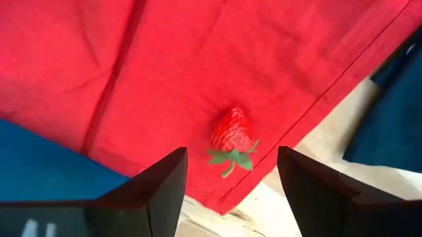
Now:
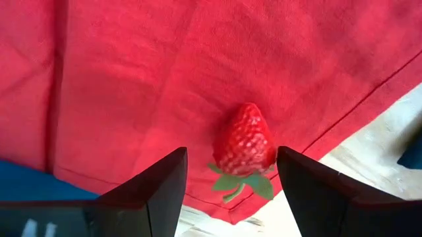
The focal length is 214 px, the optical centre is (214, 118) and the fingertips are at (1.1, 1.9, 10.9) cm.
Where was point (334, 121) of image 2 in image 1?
[294, 122]
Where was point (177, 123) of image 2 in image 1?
[185, 117]
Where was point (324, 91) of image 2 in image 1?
[284, 99]
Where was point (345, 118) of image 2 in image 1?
[301, 120]
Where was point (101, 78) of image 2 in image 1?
[142, 82]
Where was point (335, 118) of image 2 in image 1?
[294, 120]
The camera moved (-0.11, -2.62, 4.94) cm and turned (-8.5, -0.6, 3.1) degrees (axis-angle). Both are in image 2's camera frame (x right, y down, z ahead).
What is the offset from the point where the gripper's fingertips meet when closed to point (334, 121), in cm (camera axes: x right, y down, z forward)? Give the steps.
Same point in image 1: (294, 122)
Lens distortion: small
Corrected for the turn = (294, 122) rotated by (8.5, 0.6, -3.1) degrees = (297, 86)
Parallax in x = 297 − 334 = -37 px
Pixels from centre = 297 − 214 = 83 px
Depth = (focal length × move right − pixels from centre × move ahead) ÷ parallax = (214 × (-0.11) − 83 × 4.94) ÷ (-37) = (-23.54 − 410.02) ÷ (-37) = -433.56 ÷ (-37) = 11.7 cm
Right of the camera = (x − centre x) × depth ÷ focal length = (334 − 214) × 11.7 ÷ 214 = 6.6 cm
Down from the camera = (y − centre y) × depth ÷ focal length = (121 − 118) × 11.7 ÷ 214 = 0.2 cm
Offset = (right, down, depth) − fingertips = (6.6, 0.2, 11.7) − (1.1, 1.9, 10.9) = (5.5, -1.7, 0.8) cm
Between the fingers? no
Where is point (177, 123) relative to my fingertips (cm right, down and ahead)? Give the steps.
Same point in image 1: (185, 117)
Lens distortion: small
Corrected for the turn = (185, 117) rotated by (8.5, 0.6, -3.1) degrees = (186, 87)
Parallax in y = 87 − 123 = -36 px
Pixels from centre = 87 − 118 = -31 px
Depth = (focal length × move down − pixels from centre × move ahead) ÷ parallax = (214 × (-2.62) − (-31) × 4.94) ÷ (-36) = (-560.68 − (-153.14)) ÷ (-36) = -407.54 ÷ (-36) = 11.3 cm
Right of the camera = (x − centre x) × depth ÷ focal length = (177 − 214) × 11.3 ÷ 214 = -2.0 cm
Down from the camera = (y − centre y) × depth ÷ focal length = (123 − 118) × 11.3 ÷ 214 = 0.3 cm
Offset = (right, down, depth) − fingertips = (-2.0, 0.3, 11.3) − (1.1, 1.9, 10.9) = (-3.1, -1.6, 0.4) cm
Between the fingers? maybe
